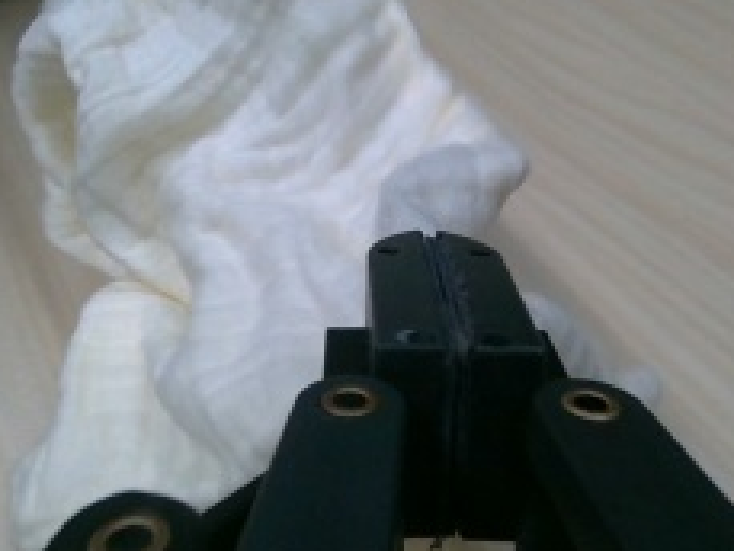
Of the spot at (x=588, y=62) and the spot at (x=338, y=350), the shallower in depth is the spot at (x=338, y=350).
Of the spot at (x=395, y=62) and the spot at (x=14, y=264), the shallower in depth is the spot at (x=395, y=62).
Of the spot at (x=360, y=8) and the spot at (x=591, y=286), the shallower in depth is the spot at (x=360, y=8).
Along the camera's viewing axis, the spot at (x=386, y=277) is 93 millimetres out.
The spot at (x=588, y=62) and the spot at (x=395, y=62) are 159 millimetres apart.
